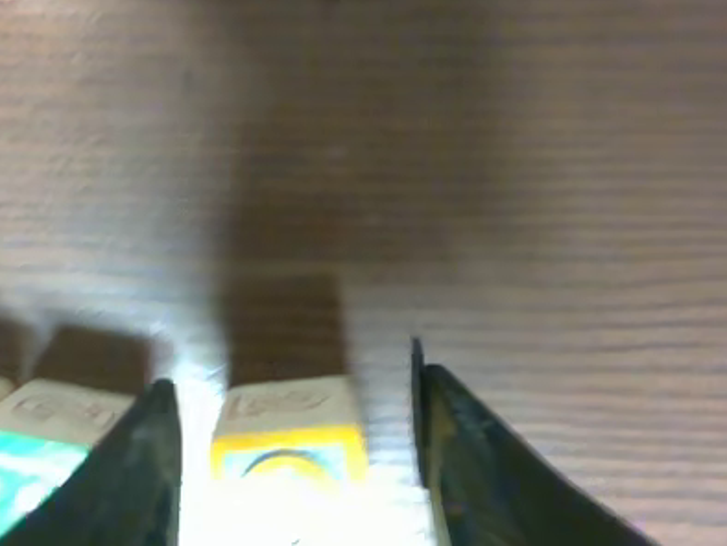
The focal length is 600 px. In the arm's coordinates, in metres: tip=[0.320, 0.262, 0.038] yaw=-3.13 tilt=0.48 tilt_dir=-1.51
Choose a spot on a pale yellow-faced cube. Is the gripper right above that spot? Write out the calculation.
Pale yellow-faced cube: at (288, 438)
Going straight down, the gripper lands at: (289, 380)
Gap right in the image ≈ 0.001 m
Gap up in the image ≈ -0.006 m
Image right, in the arm's axes = (cos(yaw), sin(yaw)) = (cos(-3.13), sin(-3.13)) = (-1.000, -0.012)
Image up, in the arm's axes = (-sin(yaw), cos(yaw)) = (0.012, -1.000)
Move = gap right × image right + gap up × image up = 0.001 × (-1.000, -0.012) + (-0.006) × (0.012, -1.000) = (-0.001, 0.006) m
Goal = tip + move = (0.320, 0.262) + (-0.001, 0.006) = (0.319, 0.268) m
Distance to move = √((-0.001)² + 0.006²) = 0.006 m
Lined up (within 0.02 m)? 0.006 < 0.02, so yes
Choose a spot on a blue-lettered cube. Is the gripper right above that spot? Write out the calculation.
Blue-lettered cube: at (26, 443)
Going straight down, the gripper lands at: (289, 380)
Gap right in the image ≈ -0.048 m
Gap up in the image ≈ -0.008 m
Image right, in the arm's axes = (cos(yaw), sin(yaw)) = (cos(-3.13), sin(-3.13)) = (-1.000, -0.012)
Image up, in the arm's axes = (-sin(yaw), cos(yaw)) = (0.012, -1.000)
Move = gap right × image right + gap up × image up = -0.048 × (-1.000, -0.012) + (-0.008) × (0.012, -1.000) = (0.048, 0.009) m
Goal = tip + move = (0.320, 0.262) + (0.048, 0.009) = (0.368, 0.271) m
Distance to move = √(0.048² + 0.009²) = 0.049 m
Lined up (within 0.02 m)? 0.049 ≥ 0.02, so no
